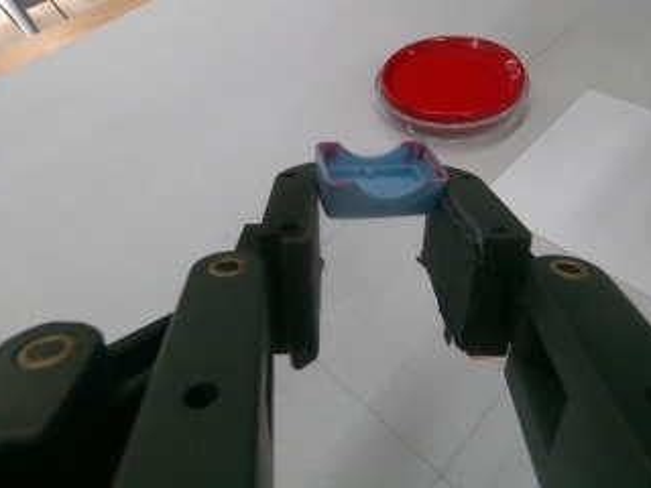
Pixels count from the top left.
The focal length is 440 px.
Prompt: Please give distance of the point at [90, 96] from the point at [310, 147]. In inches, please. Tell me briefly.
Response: Roughly 6.5 inches.

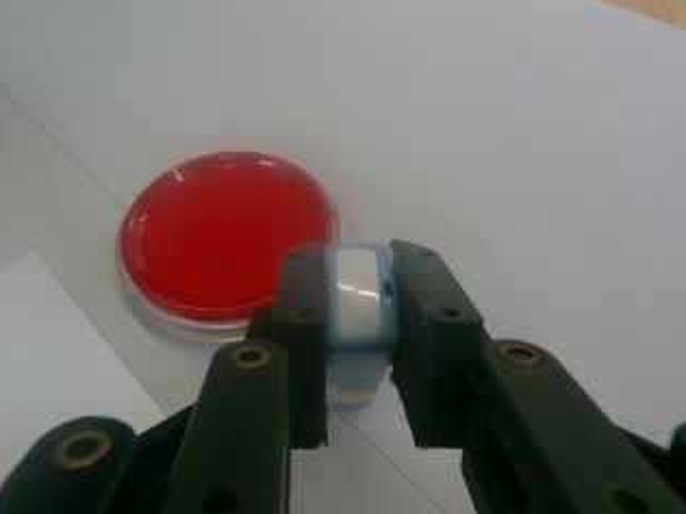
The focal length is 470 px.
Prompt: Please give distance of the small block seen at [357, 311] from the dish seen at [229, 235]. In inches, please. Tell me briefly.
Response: Roughly 3.9 inches.

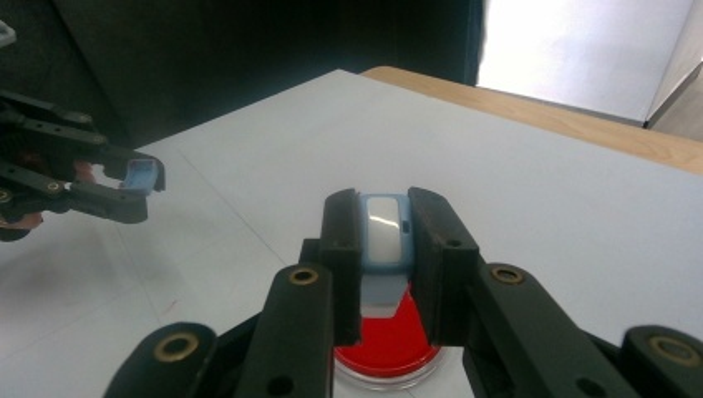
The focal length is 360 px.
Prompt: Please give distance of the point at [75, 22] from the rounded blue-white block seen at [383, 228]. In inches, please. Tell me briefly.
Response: Roughly 45.6 inches.

